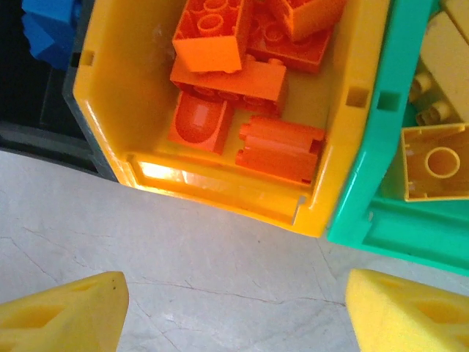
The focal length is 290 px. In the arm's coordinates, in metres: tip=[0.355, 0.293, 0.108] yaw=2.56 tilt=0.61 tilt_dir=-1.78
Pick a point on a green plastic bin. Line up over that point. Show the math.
Green plastic bin: at (366, 213)
Where the gripper would land: (270, 246)
Gap right in the picture ≈ 0.047 m
Gap up in the picture ≈ 0.023 m
Picture right, in the arm's axes = (cos(yaw), sin(yaw)) = (cos(2.56), sin(2.56)) = (-0.836, 0.549)
Picture up, in the arm's axes = (-sin(yaw), cos(yaw)) = (-0.549, -0.836)
Move = gap right × picture right + gap up × picture up = 0.047 × (-0.836, 0.549) + 0.023 × (-0.549, -0.836) = (-0.052, 0.007) m
Goal = tip + move = (0.355, 0.293) + (-0.052, 0.007) = (0.303, 0.300) m
Length of the move = √((-0.052)² + 0.007²) = 0.052 m
Lined up to begin with (within 0.02 m)? 0.052 ≥ 0.02, so no
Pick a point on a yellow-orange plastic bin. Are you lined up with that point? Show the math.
Yellow-orange plastic bin: at (125, 96)
Where the gripper would land: (270, 246)
Gap right in the picture ≈ -0.063 m
Gap up in the picture ≈ 0.082 m
Picture right, in the arm's axes = (cos(yaw), sin(yaw)) = (cos(2.56), sin(2.56)) = (-0.836, 0.549)
Picture up, in the arm's axes = (-sin(yaw), cos(yaw)) = (-0.549, -0.836)
Move = gap right × picture right + gap up × picture up = -0.063 × (-0.836, 0.549) + 0.082 × (-0.549, -0.836) = (0.008, -0.103) m
Goal = tip + move = (0.355, 0.293) + (0.008, -0.103) = (0.363, 0.190) m
Length of the move = √(0.008² + (-0.103)²) = 0.103 m
Lined up (within 0.02 m)? 0.103 ≥ 0.02, so no
